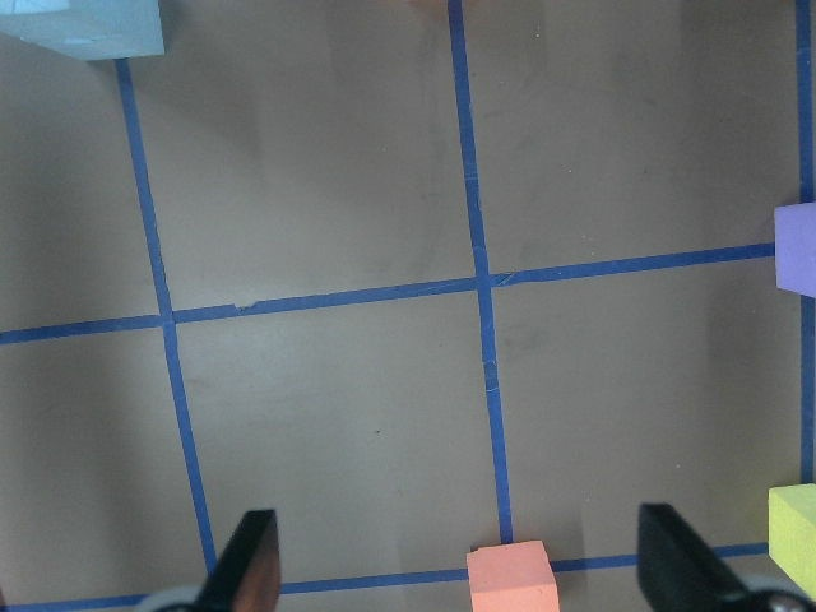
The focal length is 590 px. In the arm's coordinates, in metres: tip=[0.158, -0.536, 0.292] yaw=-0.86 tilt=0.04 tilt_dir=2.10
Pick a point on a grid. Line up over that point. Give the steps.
Grid: at (482, 281)
Spot straight below the gripper: (444, 341)
Error right in the image ≈ 0.030 m
Error up in the image ≈ 0.045 m
Image right, in the arm's axes = (cos(yaw), sin(yaw)) = (cos(-0.86), sin(-0.86)) = (0.652, -0.758)
Image up, in the arm's axes = (-sin(yaw), cos(yaw)) = (0.758, 0.652)
Move = error right × image right + error up × image up = 0.030 × (0.652, -0.758) + 0.045 × (0.758, 0.652) = (0.054, 0.007) m
Target = tip + move = (0.158, -0.536) + (0.054, 0.007) = (0.212, -0.529) m
Length of the move = √(0.054² + 0.007²) = 0.054 m
Lined up to begin with (within 0.02 m)? 0.054 ≥ 0.02, so no
